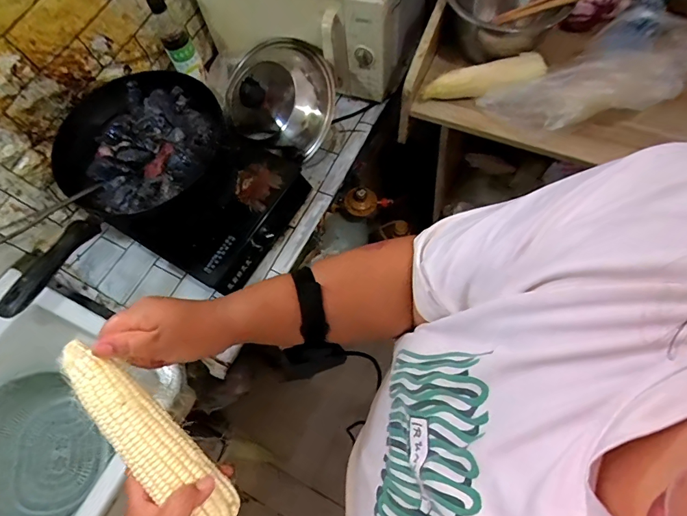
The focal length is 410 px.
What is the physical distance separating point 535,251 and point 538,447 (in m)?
0.119

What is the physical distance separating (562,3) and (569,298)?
638 mm

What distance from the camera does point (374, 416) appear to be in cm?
46.8

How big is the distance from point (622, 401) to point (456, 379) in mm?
118

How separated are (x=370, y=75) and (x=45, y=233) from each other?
27.30 inches

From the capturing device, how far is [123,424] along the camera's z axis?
0.357 metres

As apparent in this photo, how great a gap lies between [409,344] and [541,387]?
181 mm

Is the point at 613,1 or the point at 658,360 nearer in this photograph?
the point at 658,360

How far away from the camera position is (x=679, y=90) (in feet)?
1.943

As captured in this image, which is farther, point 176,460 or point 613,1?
point 613,1

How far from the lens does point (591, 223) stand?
24.3 cm

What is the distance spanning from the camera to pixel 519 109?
25.48 inches

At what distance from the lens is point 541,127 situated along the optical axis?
0.652 meters

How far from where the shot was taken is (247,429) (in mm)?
1361

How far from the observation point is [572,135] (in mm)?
664

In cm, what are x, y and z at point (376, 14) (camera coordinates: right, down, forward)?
(5.6, -41.7, 70.4)

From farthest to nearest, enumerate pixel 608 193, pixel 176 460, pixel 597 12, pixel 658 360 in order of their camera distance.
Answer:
pixel 597 12, pixel 176 460, pixel 608 193, pixel 658 360

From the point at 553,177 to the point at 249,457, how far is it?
3.830ft

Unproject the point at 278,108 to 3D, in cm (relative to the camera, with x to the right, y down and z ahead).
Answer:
(-14.5, -33.1, 91.3)

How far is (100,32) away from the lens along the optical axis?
0.736 metres

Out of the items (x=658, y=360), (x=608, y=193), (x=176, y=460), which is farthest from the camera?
(x=176, y=460)

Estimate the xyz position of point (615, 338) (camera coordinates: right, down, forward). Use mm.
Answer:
(143, 42, 215)

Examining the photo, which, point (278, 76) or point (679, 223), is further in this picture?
point (278, 76)
